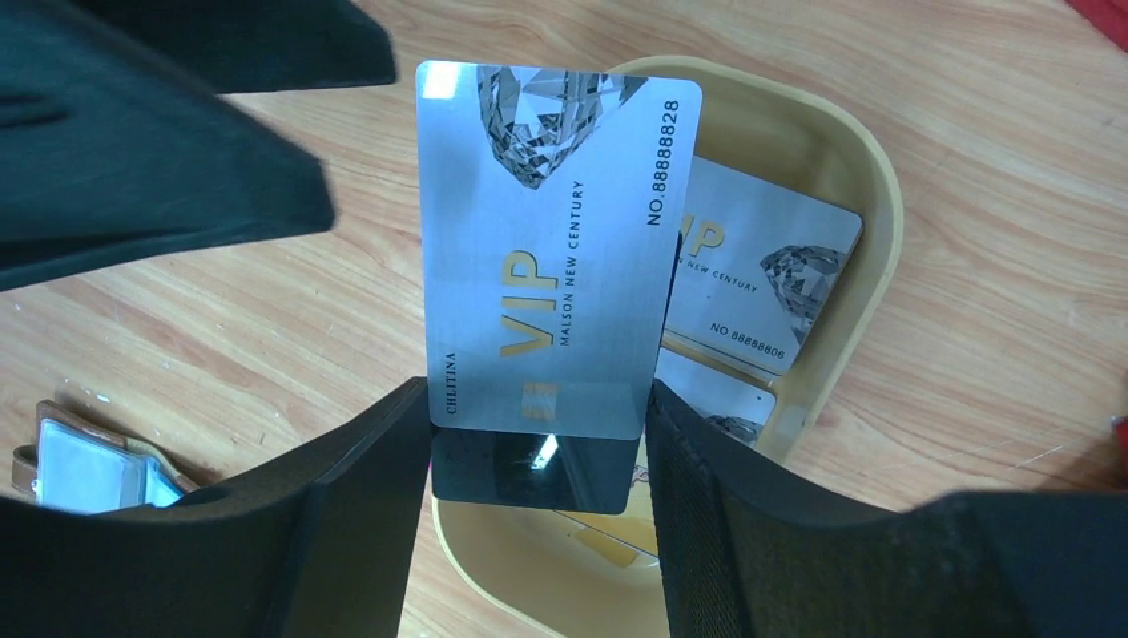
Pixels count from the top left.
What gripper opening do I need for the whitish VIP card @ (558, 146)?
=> Close to 53 mm.
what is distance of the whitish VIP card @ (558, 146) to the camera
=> Depth: 111 mm.
